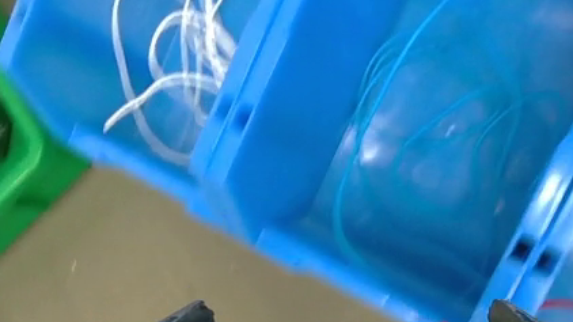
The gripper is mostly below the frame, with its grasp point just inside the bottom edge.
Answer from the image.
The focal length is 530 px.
Give the along-axis distance from the fingertip plane to the green tray at (3, 196). Reply in plain English.

About 17.1cm along the axis.

Is the gripper to the left of the green tray at (3, 196) in the image? Answer yes or no.

no

